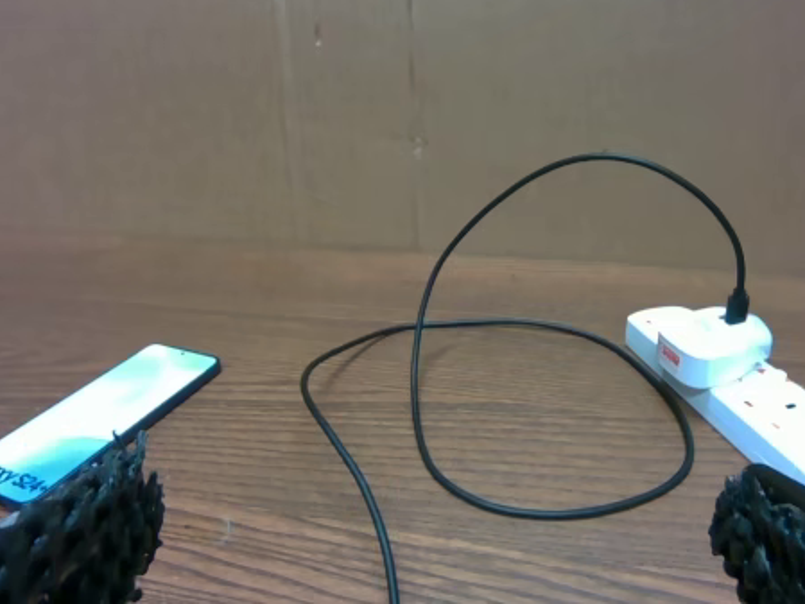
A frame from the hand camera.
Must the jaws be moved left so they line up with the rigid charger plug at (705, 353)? No.
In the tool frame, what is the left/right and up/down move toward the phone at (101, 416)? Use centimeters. It's 23.9 centimeters left and 17.6 centimeters down.
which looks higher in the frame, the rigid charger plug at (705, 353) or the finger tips In the frame, the rigid charger plug at (705, 353) appears higher than the finger tips.
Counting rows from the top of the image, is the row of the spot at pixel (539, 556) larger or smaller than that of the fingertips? The row number is larger for the spot at pixel (539, 556).
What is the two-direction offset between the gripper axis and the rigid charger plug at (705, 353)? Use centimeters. Go 15.8 centimeters right and 12.3 centimeters down.
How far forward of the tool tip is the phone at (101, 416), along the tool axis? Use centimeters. 24.4 centimeters or so.
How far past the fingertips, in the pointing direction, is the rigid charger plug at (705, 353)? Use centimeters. Around 24.2 centimeters to go.
